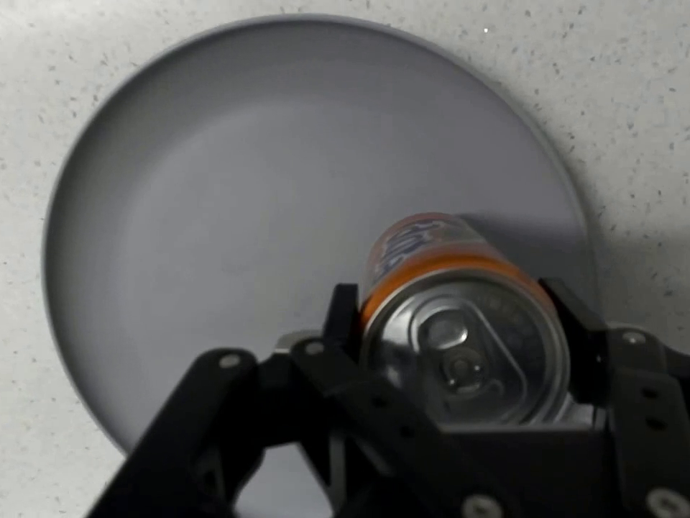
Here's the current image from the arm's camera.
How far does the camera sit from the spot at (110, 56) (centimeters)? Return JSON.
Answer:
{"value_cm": 24.5}
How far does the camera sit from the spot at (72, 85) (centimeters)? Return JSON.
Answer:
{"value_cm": 25.1}
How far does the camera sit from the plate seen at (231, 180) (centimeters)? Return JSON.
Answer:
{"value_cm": 25.2}
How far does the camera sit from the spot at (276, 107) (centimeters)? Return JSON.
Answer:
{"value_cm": 24.0}
